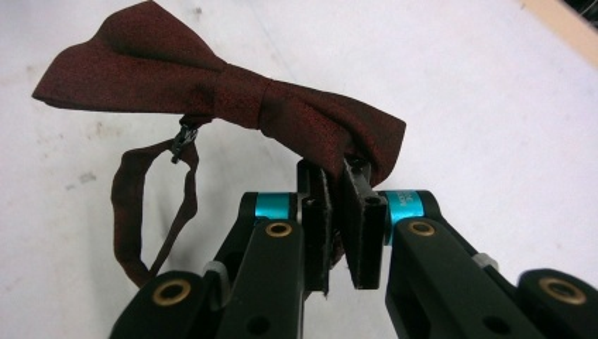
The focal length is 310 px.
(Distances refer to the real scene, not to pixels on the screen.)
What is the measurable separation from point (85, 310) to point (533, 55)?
322 mm

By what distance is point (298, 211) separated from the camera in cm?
8.3

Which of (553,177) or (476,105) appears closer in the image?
(553,177)

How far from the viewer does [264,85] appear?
0.091 meters

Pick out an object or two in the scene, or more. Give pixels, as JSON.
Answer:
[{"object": "bow tie", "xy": [212, 85]}]

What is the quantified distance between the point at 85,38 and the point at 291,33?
0.146 metres

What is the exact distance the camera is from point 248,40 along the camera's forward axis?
220 mm

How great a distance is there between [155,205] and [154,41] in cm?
10.2

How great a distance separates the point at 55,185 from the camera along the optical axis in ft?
0.550

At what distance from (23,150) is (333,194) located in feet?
0.620

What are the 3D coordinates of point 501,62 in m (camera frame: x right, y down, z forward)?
(0.147, -0.077, 0.221)

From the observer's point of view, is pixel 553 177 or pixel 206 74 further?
pixel 553 177

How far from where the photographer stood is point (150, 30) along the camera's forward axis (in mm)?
87

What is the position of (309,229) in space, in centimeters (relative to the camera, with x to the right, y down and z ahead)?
(0.3, 1.6, 8.1)

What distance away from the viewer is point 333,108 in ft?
0.309

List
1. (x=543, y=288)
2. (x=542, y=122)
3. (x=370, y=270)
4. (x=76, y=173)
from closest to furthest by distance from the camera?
(x=543, y=288) → (x=370, y=270) → (x=76, y=173) → (x=542, y=122)

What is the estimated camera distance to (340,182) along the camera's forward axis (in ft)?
0.314

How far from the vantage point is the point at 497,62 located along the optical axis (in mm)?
221
